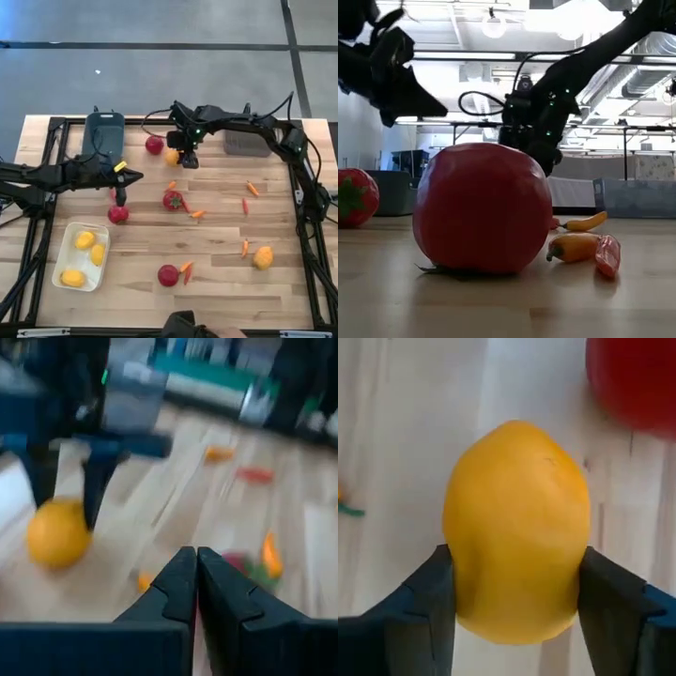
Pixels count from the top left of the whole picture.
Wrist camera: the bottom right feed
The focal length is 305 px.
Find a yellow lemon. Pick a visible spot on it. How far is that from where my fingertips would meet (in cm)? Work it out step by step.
Where the fingertips would meet: pixel (524, 560), depth ≈ 10.9 cm
Yellow lemon: pixel (516, 526), depth ≈ 8.7 cm
Forward = object depth − fingertip depth = 8.7 − 10.9 = -2.2 cm
Right of the fingertips ≈ -0.4 cm
Down from the fingertips ≈ -1.3 cm
Total distance = √(forward² + right² + down²) = √((-2.2)² + (-0.4)² + (-1.3)²) = 2.6 cm
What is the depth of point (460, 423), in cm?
14.4
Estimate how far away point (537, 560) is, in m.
0.09
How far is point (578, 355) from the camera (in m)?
0.14
